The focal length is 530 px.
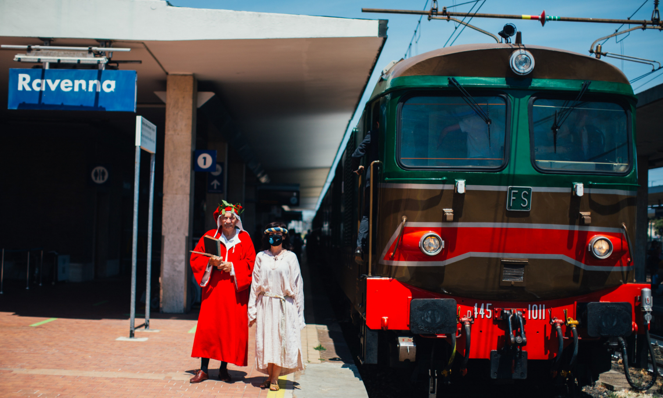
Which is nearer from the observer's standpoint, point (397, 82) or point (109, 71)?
point (397, 82)

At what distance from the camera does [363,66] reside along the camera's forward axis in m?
10.1

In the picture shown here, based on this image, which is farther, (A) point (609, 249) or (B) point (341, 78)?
(B) point (341, 78)

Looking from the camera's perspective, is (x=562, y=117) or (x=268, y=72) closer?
(x=562, y=117)

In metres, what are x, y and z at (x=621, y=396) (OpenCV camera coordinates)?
(3.30, 2.25, 6.02)

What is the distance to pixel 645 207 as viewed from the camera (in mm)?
17469

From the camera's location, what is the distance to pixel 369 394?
6.04m

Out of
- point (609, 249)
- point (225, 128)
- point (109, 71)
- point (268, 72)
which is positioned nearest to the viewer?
point (609, 249)

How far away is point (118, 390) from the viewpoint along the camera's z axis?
16.5 feet

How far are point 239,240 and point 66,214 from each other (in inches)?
465

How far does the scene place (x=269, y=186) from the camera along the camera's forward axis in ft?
79.5

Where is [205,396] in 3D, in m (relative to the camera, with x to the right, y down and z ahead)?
(-1.18, 1.84, 4.93)

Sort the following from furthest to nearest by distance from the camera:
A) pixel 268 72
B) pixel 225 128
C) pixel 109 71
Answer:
pixel 225 128, pixel 268 72, pixel 109 71

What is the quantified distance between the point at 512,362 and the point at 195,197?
19.9m

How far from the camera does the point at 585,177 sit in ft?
16.1

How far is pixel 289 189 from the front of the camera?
80.2 ft

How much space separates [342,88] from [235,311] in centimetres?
767

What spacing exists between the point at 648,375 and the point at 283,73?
795cm

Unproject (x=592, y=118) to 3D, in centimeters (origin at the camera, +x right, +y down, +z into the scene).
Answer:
(249, -77, 504)

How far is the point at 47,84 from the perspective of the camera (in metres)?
8.02

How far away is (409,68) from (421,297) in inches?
84.7

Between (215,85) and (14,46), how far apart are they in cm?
399

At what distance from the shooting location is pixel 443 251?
4.77 meters
